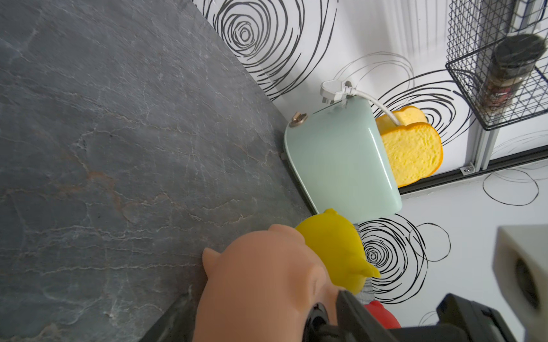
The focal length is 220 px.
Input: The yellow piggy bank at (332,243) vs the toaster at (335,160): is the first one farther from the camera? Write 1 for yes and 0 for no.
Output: 0
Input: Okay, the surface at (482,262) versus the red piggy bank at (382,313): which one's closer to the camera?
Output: red piggy bank at (382,313)
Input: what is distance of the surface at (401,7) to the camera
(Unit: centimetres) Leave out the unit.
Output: 38.9
